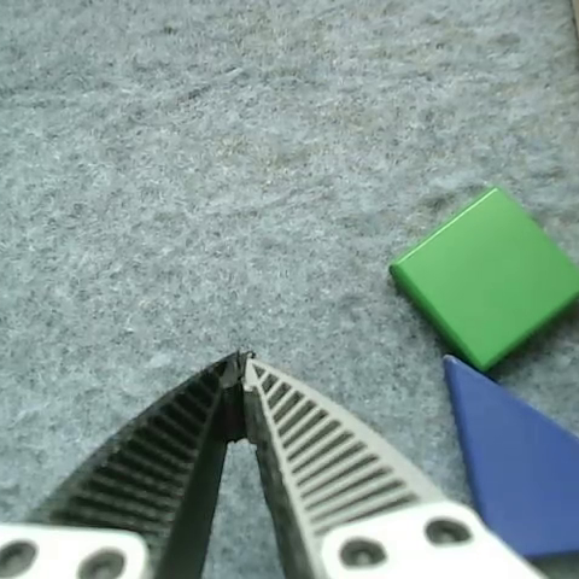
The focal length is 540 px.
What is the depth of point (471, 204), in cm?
14.0
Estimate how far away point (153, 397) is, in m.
0.152
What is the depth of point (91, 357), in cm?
15.9
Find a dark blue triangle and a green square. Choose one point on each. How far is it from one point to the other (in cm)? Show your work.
Dark blue triangle: pixel (549, 493), depth ≈ 12.1 cm
Green square: pixel (490, 278), depth ≈ 13.5 cm
Offset across the image ≈ 4.9 cm
Depth offset = 13.5 - 12.1 = 1.4 cm
Total distance = √(offset across the image² + depth offset²) = √(4.9² + 1.4²) = 5.1 cm
